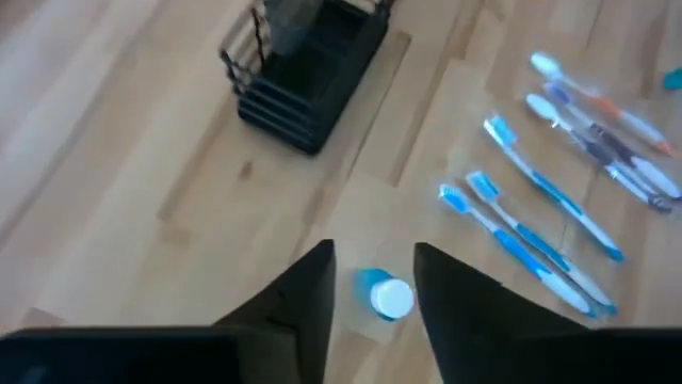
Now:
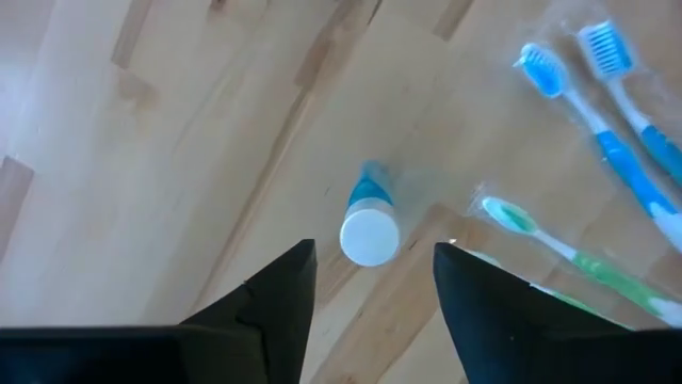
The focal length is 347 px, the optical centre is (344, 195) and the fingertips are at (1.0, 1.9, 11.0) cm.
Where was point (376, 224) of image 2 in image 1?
[398, 288]
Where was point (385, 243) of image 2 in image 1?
[405, 301]
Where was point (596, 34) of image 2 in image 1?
[475, 177]
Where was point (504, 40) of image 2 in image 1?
[429, 183]
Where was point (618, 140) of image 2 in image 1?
[505, 233]
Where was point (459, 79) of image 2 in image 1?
[408, 208]
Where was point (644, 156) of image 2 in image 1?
[521, 241]
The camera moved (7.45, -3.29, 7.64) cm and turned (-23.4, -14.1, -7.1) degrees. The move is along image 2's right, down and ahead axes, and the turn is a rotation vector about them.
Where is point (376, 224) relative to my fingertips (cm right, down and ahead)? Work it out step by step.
In image 1: (398, 288)
Lens distortion: small
Corrected for the turn = (398, 288) rotated by (23.4, 14.1, 7.1) degrees = (485, 157)
Shift in x = 485 - 376 = 109 px
Pixels from centre = 485 - 344 = 141 px
Depth = (focal length * move right - pixels from centre * move ahead) / shift = (347 * 7.45 - 141 * 7.64) / 109 = (2585.15 - 1077.24) / 109 = 1507.91 / 109 = 13.8 cm
Right of the camera = (x - centre x) * depth / focal length = (376 - 344) * 13.8 / 347 = 1.3 cm
Down from the camera = (y - centre y) * depth / focal length = (224 - 195) * 13.8 / 347 = 1.2 cm
Offset = (right, down, depth) - fingertips = (1.3, 1.2, 13.8) - (1.0, 1.9, 11.0) = (0.3, -0.7, 2.8) cm
Would closing now pinch that exact spot? no
